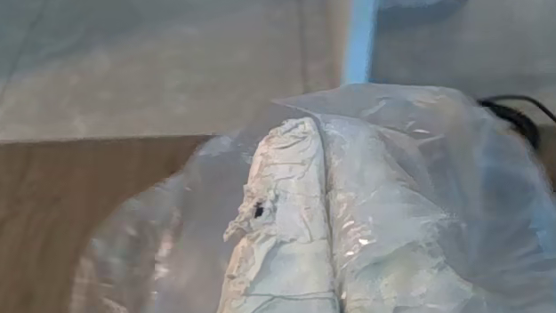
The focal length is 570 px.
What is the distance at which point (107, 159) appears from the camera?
1007 mm

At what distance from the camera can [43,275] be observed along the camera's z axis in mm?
854

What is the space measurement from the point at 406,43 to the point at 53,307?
0.85 m

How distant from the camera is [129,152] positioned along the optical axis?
3.342 feet

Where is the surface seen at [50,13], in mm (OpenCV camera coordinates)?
(-525, -327, 1310)

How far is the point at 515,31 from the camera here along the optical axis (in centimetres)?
123.2

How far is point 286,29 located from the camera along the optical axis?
1247 mm

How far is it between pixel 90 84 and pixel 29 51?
19.1 cm

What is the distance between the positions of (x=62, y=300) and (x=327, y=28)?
769mm

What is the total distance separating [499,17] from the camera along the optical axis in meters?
1.27

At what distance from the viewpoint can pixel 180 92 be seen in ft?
3.68

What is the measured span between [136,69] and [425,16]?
63.9cm

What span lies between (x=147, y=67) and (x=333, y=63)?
0.38m

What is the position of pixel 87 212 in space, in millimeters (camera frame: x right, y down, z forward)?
(-314, 93, 929)

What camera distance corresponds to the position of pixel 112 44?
1.23 metres

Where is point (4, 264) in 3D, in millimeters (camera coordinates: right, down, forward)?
(-423, 167, 867)

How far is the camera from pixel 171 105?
1.10 meters

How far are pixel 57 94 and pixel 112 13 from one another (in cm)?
27.7
